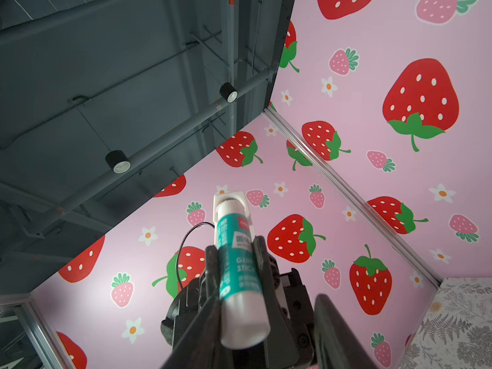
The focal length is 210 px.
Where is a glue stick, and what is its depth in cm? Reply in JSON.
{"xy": [245, 325], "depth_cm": 8.4}
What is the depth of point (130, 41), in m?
2.14
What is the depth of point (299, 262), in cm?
77.1
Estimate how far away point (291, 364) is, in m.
0.13
